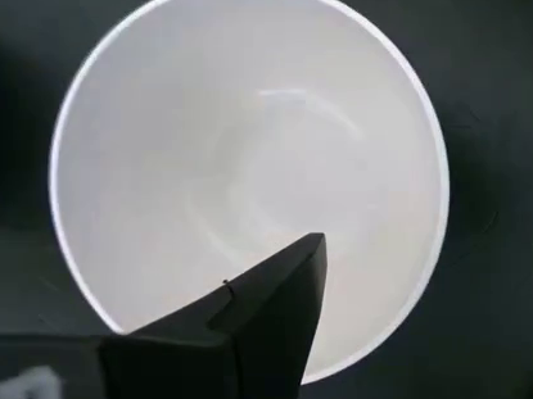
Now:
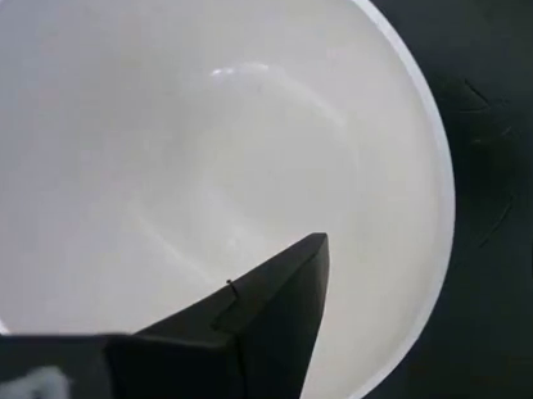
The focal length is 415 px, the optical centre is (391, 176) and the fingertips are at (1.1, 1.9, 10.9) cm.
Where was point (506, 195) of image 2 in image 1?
[496, 202]
